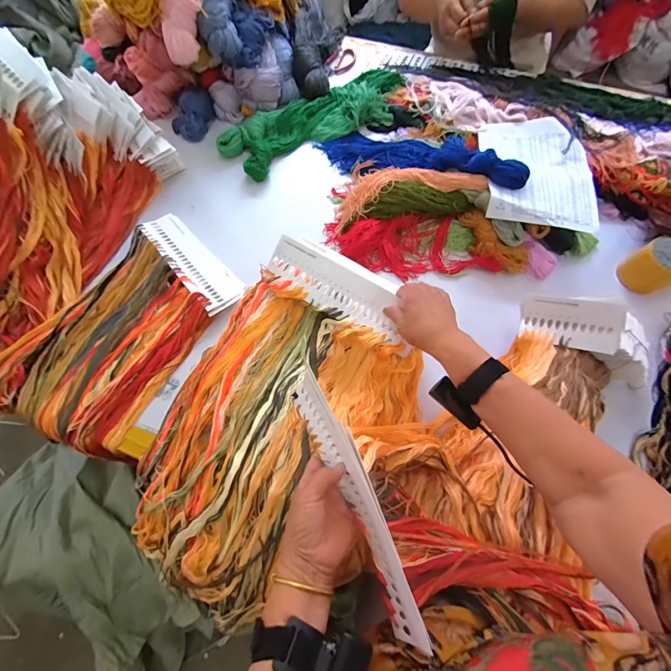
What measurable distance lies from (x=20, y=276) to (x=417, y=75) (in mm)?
1026

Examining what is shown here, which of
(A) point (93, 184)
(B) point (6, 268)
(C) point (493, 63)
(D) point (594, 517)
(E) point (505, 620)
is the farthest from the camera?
(C) point (493, 63)

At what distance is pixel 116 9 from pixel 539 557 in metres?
1.264

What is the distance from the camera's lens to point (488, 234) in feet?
2.191

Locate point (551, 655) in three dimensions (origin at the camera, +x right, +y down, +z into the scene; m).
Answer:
(0.140, 0.207, 0.219)

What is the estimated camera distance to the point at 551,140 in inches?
28.11

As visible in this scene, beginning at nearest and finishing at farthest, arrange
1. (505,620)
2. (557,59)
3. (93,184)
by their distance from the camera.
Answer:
(505,620)
(93,184)
(557,59)

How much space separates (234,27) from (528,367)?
0.904 meters

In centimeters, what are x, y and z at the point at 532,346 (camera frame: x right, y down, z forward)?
(32.0, 1.8, 54.5)

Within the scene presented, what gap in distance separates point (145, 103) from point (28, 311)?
59.9cm

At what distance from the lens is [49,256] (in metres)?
0.652

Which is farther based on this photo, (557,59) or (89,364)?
(557,59)

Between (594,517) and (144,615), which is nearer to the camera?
(594,517)

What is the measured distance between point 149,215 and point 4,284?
0.292m

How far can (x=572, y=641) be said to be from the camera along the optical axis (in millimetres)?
222

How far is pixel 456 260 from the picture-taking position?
27.73 inches

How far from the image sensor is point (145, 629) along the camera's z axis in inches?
35.45

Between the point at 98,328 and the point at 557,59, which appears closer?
the point at 98,328

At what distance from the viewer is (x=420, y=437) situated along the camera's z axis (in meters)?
0.526

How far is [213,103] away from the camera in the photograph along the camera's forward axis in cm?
85.4

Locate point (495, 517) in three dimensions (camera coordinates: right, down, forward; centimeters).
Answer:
(22.6, 25.7, 47.8)

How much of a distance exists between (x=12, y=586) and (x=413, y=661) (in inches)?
43.27

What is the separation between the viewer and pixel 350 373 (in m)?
0.535
